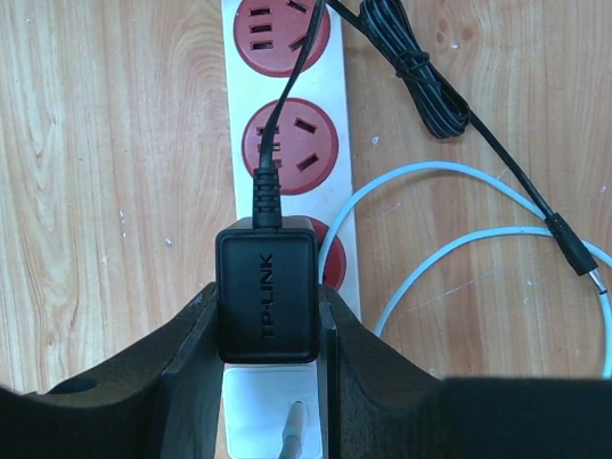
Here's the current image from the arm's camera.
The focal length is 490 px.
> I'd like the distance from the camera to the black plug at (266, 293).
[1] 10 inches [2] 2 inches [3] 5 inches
[3]
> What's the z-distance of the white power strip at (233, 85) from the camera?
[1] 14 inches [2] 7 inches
[2]
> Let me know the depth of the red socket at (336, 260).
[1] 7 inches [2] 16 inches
[1]
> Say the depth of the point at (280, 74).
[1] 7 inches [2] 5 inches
[1]
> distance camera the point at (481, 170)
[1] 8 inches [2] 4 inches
[1]
